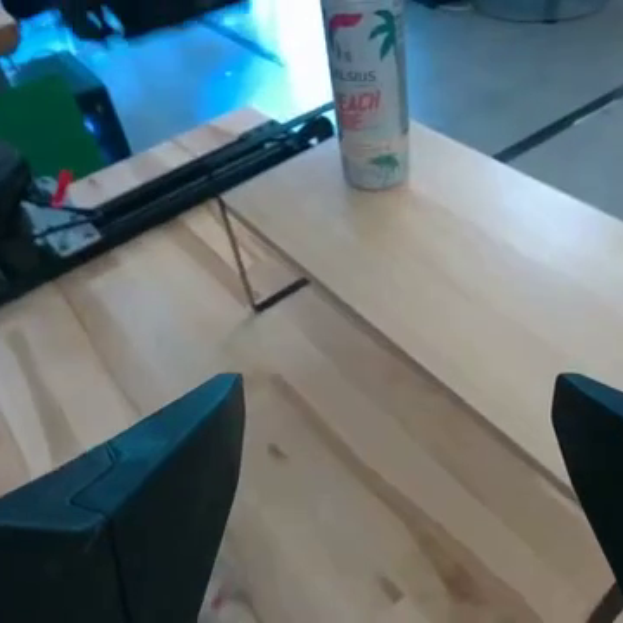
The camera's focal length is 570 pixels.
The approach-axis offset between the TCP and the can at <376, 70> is 13.3 in.
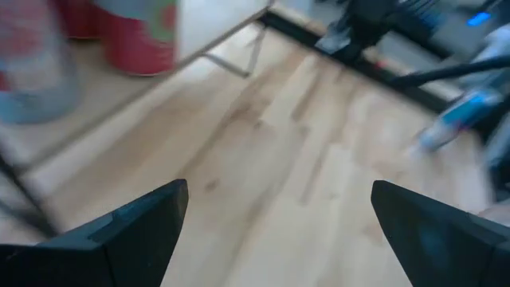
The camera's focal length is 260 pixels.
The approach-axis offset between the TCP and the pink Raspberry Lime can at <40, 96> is 2.7 in.
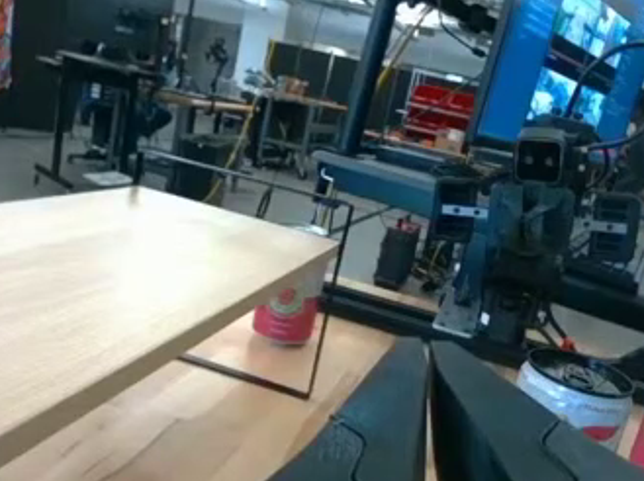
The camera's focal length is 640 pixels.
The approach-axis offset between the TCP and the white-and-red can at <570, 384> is 6.8 in.
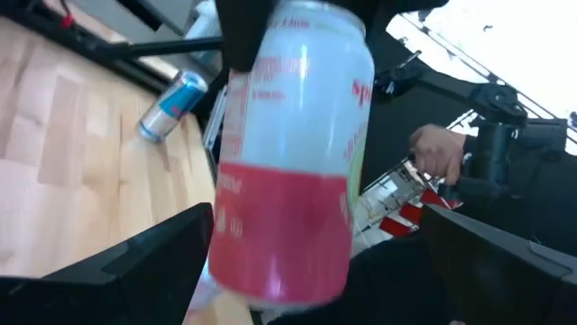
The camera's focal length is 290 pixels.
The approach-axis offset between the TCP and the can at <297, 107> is 0.4 in.
